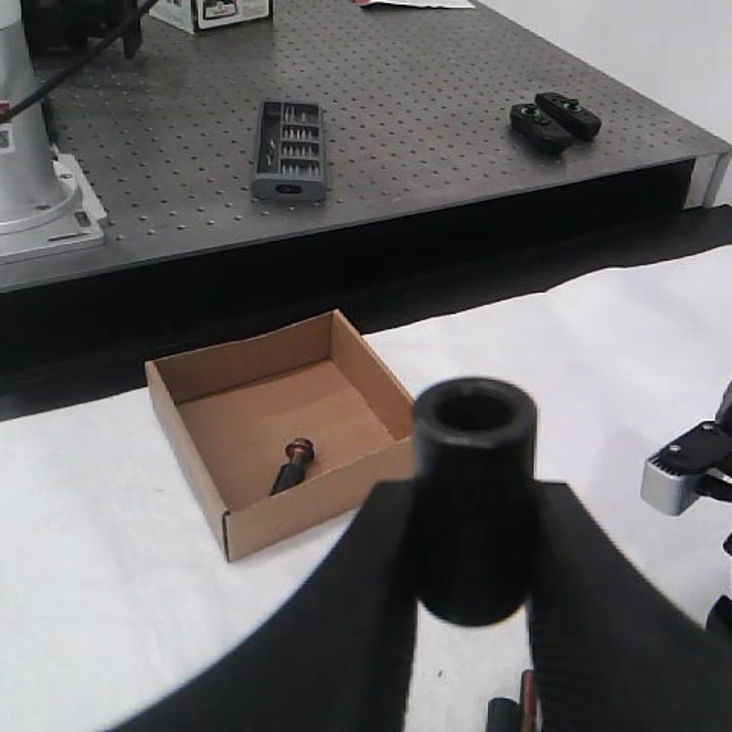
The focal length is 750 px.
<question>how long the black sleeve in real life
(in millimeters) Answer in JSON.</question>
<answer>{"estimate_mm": 37}</answer>
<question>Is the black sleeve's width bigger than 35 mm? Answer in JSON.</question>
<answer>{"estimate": false}</answer>
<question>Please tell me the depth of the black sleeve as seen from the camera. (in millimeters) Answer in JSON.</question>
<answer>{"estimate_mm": 100}</answer>
